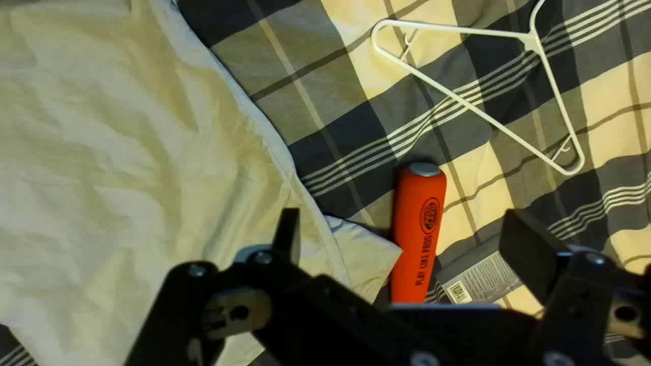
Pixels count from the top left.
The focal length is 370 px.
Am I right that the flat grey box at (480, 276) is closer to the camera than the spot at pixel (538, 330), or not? no
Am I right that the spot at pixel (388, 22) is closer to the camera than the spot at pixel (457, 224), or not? yes
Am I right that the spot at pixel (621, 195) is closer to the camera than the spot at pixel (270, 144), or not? no
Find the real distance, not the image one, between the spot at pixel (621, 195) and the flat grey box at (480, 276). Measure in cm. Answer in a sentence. The actual distance between the spot at pixel (621, 195) and the flat grey box at (480, 276) is close to 28.5 centimeters.
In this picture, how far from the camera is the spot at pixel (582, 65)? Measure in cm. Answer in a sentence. From the viewpoint of this photo, the spot at pixel (582, 65) is 55.3 centimeters away.
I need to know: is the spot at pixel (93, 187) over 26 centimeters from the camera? yes
